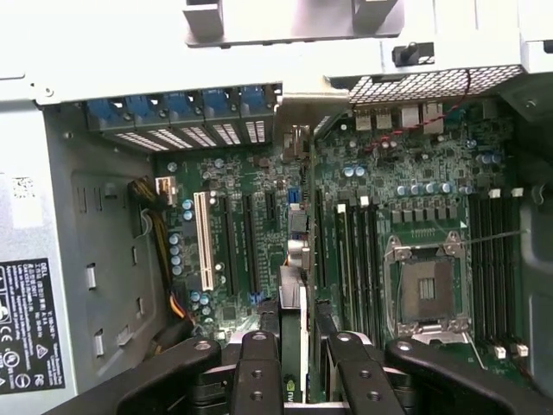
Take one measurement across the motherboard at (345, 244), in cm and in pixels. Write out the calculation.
Real size ≈ 31.5 cm
Edge pixels: (170, 250), (517, 239)
Apparent size = √((517 − 170)² + (250 − 239)²) = 347 px
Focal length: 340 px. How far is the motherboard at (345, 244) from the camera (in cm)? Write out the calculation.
Depth = focal length × real size / apparent size = 340 × 31.5 / 347 = 30.9 cm
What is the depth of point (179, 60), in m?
0.152
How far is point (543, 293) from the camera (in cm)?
29.3
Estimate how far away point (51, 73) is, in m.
0.152
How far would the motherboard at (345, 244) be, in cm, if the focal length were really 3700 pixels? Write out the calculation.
Depth = focal length × real size / apparent size = 3700 × 31.5 / 347 = 335.9 cm
